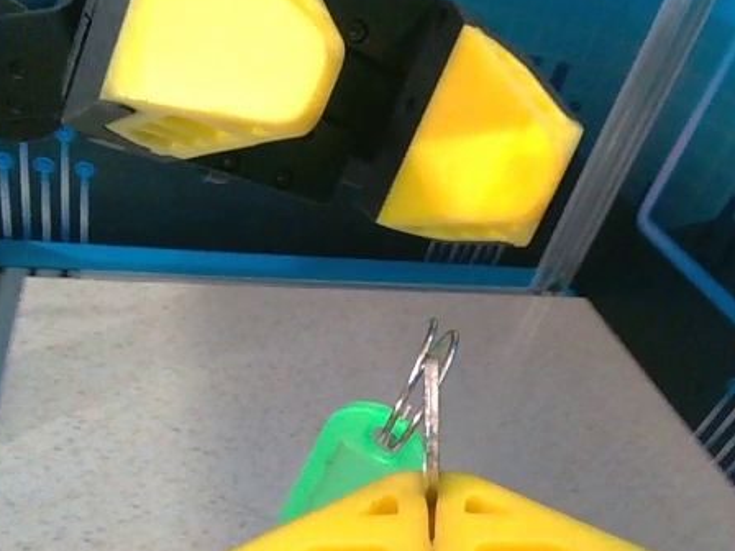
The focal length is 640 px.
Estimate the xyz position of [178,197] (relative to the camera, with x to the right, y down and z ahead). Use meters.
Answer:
(-0.212, -0.088, 0.744)

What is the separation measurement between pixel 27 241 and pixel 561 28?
2.131 feet

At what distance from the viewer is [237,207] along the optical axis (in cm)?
77.1

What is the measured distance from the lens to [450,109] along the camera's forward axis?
6.41 inches

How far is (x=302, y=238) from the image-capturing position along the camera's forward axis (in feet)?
2.70

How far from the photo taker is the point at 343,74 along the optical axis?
180 millimetres

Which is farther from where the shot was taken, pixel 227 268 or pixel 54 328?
pixel 227 268

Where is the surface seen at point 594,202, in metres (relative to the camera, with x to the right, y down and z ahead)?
(0.322, -0.104, 0.884)

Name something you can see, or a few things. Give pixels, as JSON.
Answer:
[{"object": "ring", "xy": [415, 379]}]

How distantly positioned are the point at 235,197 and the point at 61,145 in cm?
18.4

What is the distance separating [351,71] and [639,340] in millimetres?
740

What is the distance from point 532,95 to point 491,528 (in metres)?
0.11

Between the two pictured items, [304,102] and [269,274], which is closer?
[304,102]

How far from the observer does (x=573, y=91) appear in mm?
791

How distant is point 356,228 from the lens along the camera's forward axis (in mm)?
835

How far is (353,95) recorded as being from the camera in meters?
0.18

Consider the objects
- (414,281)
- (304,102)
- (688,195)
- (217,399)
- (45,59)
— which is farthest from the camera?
(414,281)

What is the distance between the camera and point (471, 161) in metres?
0.15
